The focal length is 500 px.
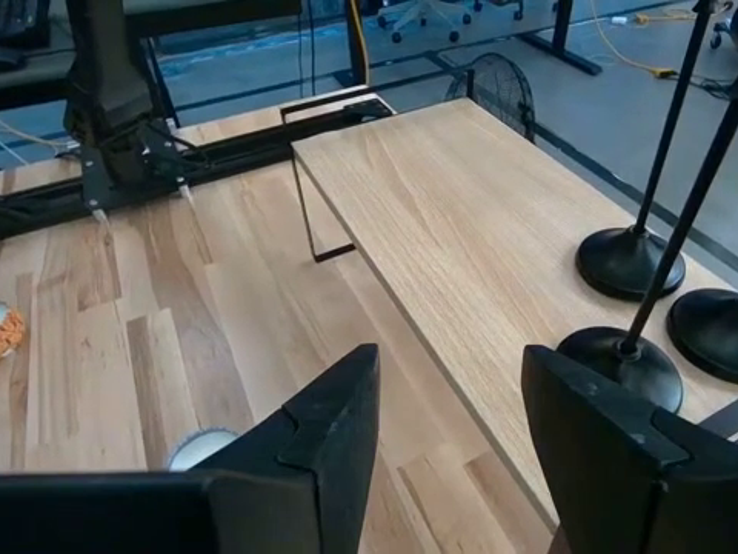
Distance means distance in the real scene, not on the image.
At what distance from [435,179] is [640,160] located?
2.20 m

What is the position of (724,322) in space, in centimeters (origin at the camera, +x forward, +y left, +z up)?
(26.8, -20.5, -2.6)

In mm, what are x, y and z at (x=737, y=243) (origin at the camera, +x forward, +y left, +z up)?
(1780, -1407, 127)

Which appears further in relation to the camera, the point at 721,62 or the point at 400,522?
the point at 721,62

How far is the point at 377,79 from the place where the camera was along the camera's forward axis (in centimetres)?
306.5

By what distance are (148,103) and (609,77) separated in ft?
9.80

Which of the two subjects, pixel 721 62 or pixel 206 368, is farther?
pixel 721 62

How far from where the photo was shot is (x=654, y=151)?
7.432ft

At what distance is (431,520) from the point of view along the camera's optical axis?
0.37m

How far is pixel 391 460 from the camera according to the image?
15.96 inches

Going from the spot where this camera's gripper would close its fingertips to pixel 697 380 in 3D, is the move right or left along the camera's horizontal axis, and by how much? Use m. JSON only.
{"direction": "right", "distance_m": 0.164}

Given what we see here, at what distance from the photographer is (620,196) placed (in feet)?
6.64

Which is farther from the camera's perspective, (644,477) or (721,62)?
(721,62)

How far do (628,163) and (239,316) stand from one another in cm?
221.2

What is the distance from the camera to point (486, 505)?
373 mm

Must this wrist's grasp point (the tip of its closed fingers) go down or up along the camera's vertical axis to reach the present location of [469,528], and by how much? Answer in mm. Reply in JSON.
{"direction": "down", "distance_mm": 167}

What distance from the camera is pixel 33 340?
532 mm

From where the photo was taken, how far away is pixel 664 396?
0.24 meters

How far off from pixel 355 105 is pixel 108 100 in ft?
1.24

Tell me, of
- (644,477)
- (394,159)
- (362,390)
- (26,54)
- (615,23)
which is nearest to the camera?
(644,477)

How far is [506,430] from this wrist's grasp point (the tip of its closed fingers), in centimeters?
16.8

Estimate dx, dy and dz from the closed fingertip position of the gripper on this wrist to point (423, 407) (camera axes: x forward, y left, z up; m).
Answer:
(0.331, -0.029, -0.096)

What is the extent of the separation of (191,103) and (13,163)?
3.084 feet

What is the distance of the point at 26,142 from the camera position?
263.7 cm

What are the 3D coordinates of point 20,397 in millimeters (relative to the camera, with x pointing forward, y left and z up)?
(482, 318, -111)

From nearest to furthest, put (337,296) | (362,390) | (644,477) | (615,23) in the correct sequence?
(644,477) < (362,390) < (337,296) < (615,23)

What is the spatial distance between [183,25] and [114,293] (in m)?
0.60
